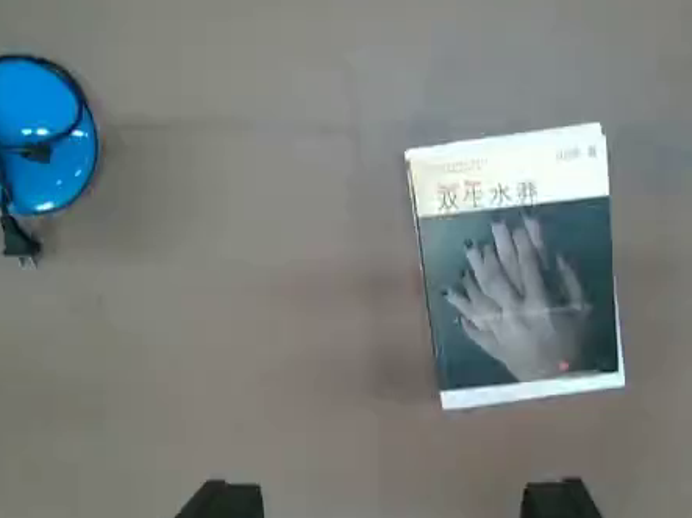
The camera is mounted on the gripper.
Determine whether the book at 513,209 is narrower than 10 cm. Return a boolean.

False

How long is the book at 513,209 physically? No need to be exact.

Roughly 23 cm.

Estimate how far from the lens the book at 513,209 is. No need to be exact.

It's about 52 cm away.

